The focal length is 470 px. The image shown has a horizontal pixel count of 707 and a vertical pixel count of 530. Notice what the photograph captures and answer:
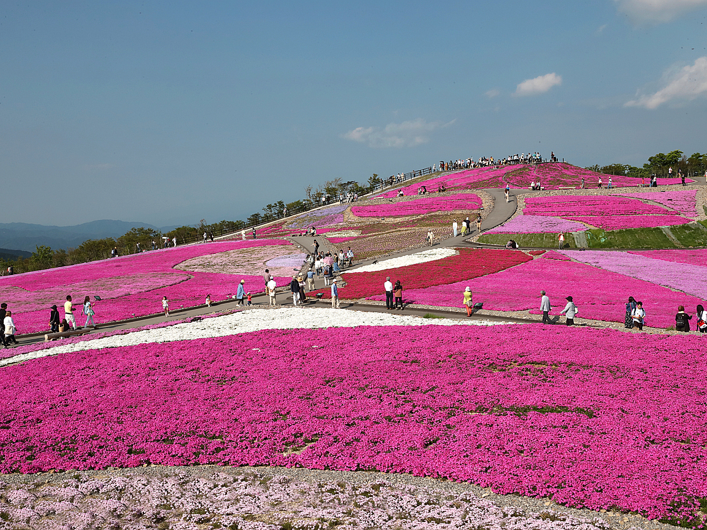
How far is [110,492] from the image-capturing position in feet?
39.8

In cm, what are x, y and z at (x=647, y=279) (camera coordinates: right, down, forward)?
(2347, 113, 3806)

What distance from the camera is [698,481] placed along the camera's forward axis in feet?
35.8

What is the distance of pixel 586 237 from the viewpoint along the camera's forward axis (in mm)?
53598

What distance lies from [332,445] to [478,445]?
4.09m

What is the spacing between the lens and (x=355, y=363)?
2019cm

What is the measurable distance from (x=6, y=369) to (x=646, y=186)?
286ft

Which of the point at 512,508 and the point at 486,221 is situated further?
the point at 486,221

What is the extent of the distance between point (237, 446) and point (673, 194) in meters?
75.8

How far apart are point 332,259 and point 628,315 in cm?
2621

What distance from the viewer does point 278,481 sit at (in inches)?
487

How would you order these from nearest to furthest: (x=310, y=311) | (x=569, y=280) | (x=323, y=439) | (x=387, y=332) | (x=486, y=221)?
(x=323, y=439)
(x=387, y=332)
(x=310, y=311)
(x=569, y=280)
(x=486, y=221)

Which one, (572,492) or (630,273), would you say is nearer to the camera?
(572,492)

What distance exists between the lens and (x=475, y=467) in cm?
1215

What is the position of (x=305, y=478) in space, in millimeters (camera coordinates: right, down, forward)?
(-1272, 5633, 12445)

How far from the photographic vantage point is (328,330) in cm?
2584

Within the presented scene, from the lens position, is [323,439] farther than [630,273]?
No

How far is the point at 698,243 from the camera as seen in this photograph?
1992 inches

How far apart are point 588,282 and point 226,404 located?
30.9 meters

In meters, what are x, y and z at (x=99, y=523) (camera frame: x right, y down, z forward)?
(-5.82, 5.94, 10.78)

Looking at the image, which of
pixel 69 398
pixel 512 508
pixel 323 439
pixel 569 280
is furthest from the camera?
pixel 569 280

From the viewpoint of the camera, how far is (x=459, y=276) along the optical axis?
40485 mm

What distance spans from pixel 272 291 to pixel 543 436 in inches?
946
